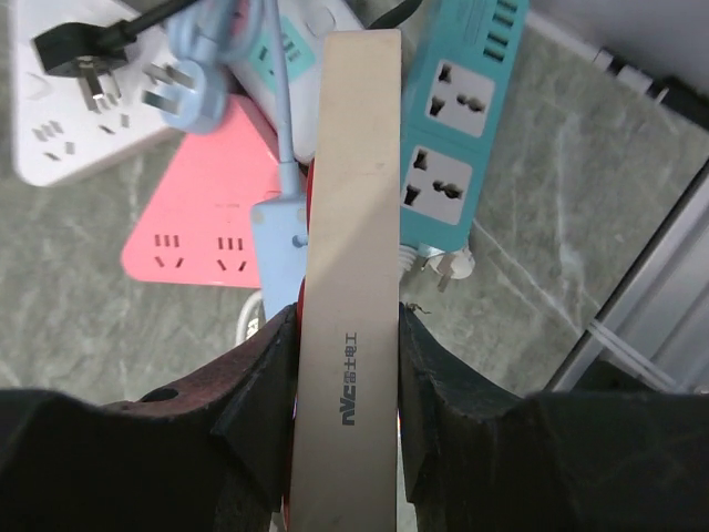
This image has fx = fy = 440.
### Looking at this photo, would you say the pink triangular socket at x=198, y=228 is nearer to the camera than the beige socket strip at x=352, y=201?
no

### Looking at this photo, would you say the teal power strip at x=456, y=143 is nearer to the camera than the white socket at x=78, y=122?
yes

### Looking at this photo, would you say the spot at pixel x=690, y=484 is nearer to the camera than the spot at pixel x=466, y=263?
yes

### Looking at this photo, would you say the spot at pixel x=281, y=288 is nearer to the camera than the spot at pixel x=258, y=131?
yes

### What's the distance to the spot at pixel x=317, y=69 from the camera position? (Unit: cm)
25.3 centimeters

### Find the distance between the teal power strip at x=456, y=143 and the spot at pixel x=144, y=103. (Unit: cm)
18.6 centimeters

### Can you tell how far the spot at pixel x=626, y=362 is from the camera? (Unit: cm)
28.9 centimeters

### At what distance from the camera does the spot at pixel x=144, y=103 appear? (Unit: cm)
25.8 centimeters

